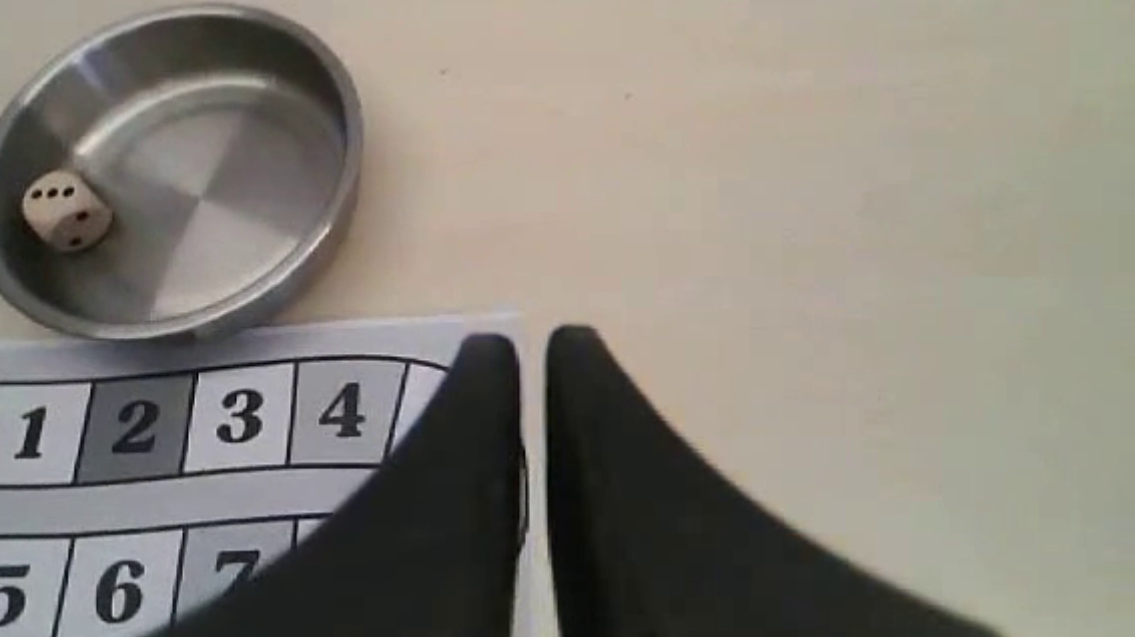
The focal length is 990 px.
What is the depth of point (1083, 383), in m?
0.40
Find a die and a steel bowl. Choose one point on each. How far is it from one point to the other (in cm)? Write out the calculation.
Die: at (63, 211), depth ≈ 45.6 cm
Steel bowl: at (209, 121), depth ≈ 51.1 cm
Gap in the image plane ≈ 6.8 cm
Depth gap = 51.1 - 45.6 = 5.5 cm
Total distance = √(gap in the image plane² + depth gap²) = √(6.8² + 5.5²) = 8.7 cm
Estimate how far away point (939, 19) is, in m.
0.49
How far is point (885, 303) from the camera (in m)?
0.42
